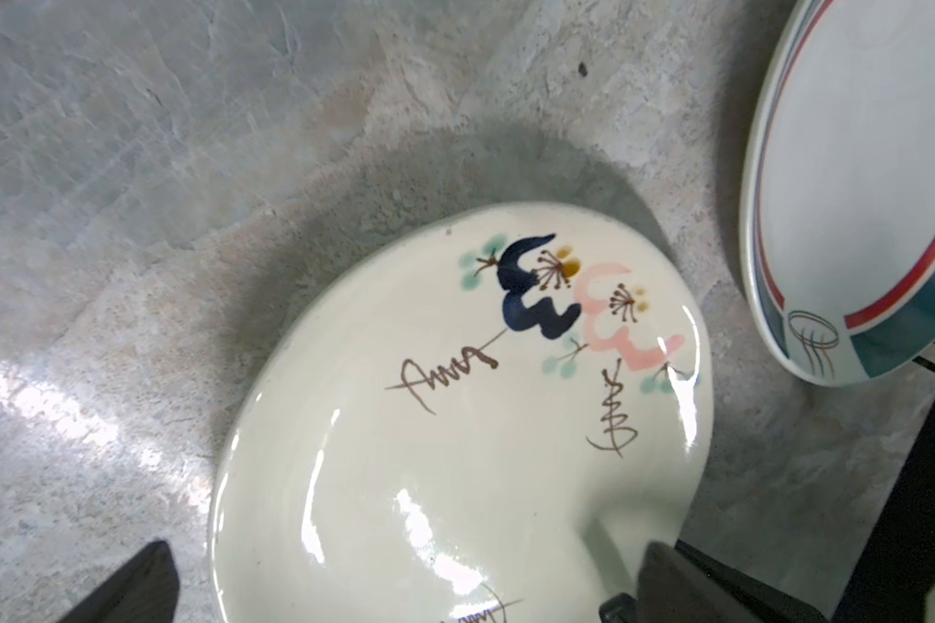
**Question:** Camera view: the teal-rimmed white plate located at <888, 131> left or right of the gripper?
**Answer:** right

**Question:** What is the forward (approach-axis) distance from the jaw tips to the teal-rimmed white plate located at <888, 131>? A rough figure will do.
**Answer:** 17 centimeters

